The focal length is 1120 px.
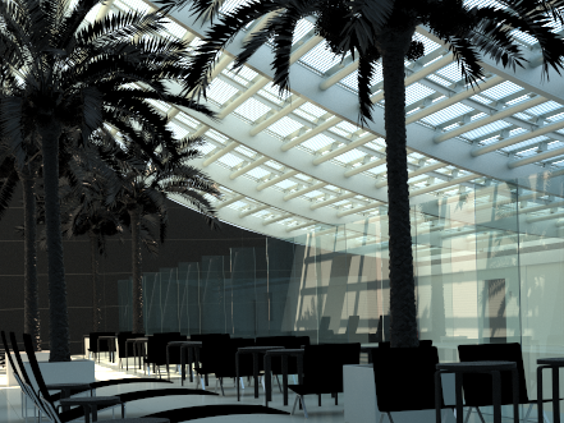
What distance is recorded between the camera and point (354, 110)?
2481cm

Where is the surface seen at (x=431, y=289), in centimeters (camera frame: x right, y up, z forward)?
(194, -101, 1436)

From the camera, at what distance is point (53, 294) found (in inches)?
662

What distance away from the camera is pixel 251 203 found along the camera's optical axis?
39860 mm

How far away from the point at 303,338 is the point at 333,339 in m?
0.97

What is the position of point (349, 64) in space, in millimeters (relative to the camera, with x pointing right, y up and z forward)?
(1365, 2891, 22729)

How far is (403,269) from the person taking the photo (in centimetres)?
1222

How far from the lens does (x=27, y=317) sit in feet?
73.4

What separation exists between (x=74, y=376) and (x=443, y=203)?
6064mm

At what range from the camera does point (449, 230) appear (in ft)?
45.4

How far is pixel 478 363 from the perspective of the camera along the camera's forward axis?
937cm

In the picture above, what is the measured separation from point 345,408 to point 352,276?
200 inches

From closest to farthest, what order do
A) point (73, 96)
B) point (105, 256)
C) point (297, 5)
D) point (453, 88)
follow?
1. point (297, 5)
2. point (73, 96)
3. point (453, 88)
4. point (105, 256)

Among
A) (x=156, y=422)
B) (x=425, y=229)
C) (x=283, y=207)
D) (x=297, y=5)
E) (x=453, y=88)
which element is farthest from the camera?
(x=283, y=207)

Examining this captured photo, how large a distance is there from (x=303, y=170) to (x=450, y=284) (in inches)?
675

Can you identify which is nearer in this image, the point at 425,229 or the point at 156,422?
the point at 156,422

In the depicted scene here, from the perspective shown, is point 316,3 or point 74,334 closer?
point 316,3

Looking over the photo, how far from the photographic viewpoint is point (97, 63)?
1656 centimetres

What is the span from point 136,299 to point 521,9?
800 inches

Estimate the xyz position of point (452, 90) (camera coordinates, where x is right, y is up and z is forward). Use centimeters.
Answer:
(334, 235, 2219)

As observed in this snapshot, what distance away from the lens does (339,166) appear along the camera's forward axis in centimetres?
3106

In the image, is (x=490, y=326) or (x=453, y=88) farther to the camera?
(x=453, y=88)

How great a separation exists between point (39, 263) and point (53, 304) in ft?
81.4
